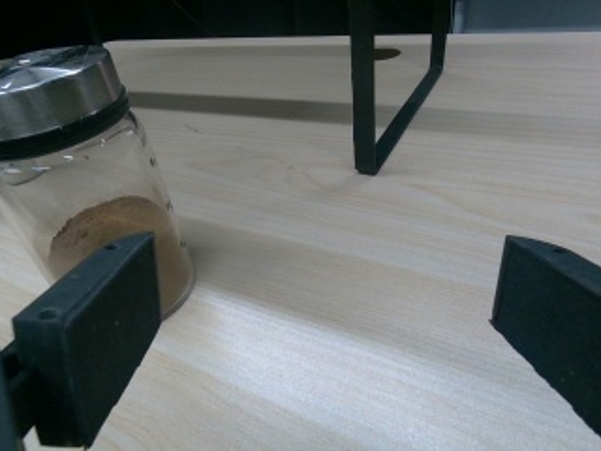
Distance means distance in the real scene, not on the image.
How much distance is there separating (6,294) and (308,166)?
0.229m

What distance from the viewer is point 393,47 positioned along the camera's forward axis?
0.653m

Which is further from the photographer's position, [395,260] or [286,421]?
[395,260]

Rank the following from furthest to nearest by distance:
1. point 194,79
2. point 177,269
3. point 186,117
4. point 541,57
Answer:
point 194,79 → point 541,57 → point 186,117 → point 177,269

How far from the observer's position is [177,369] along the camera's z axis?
0.183 m

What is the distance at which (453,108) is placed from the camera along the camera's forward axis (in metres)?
0.422

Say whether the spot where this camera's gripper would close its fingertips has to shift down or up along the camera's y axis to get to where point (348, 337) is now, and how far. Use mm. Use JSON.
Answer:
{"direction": "down", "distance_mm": 45}

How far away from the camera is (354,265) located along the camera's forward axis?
23.2cm

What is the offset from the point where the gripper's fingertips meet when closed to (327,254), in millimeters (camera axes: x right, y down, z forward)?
(10, 11, 129)

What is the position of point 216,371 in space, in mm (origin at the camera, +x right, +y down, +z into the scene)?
(-37, 65, 181)

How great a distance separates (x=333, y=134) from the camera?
393mm

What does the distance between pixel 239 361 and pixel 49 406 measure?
12.6 cm

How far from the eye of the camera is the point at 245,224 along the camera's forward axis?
0.276 m

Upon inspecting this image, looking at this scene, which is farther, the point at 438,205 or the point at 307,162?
the point at 307,162

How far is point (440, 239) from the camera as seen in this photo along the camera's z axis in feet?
0.802

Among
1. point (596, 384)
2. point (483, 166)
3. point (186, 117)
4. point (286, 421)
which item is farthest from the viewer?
point (186, 117)

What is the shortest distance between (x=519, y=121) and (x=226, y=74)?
1.438 feet

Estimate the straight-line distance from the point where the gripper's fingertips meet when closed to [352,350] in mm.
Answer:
88

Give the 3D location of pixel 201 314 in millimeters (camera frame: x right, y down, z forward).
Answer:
(-51, 46, 210)

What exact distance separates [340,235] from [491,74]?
37.7cm

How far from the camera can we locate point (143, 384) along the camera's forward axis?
178 millimetres

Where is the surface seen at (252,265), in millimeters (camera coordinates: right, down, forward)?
(-28, 24, 240)

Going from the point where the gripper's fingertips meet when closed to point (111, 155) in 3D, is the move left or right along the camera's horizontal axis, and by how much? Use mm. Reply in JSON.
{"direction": "left", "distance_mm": 85}

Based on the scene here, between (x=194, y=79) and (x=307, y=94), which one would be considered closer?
(x=307, y=94)

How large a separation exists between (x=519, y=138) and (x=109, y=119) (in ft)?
1.056

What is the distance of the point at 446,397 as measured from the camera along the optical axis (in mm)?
162

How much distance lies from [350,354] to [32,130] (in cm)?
15.6
